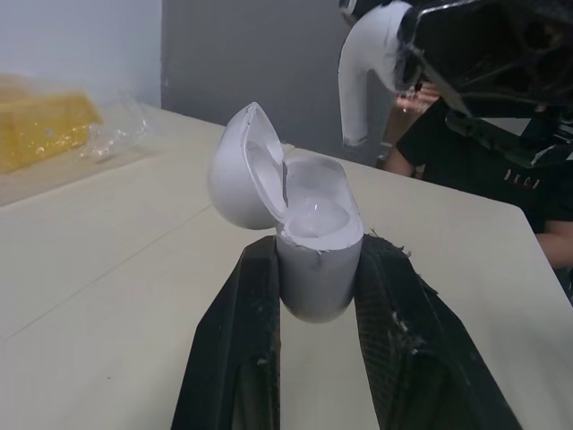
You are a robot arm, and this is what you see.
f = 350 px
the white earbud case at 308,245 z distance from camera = 75 mm
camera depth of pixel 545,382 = 254 mm
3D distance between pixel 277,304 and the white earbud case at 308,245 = 14 mm
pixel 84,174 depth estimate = 441 mm
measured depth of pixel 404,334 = 61 mm
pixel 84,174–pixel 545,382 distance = 512 mm
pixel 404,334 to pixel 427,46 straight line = 59 mm
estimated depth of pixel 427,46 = 74 mm
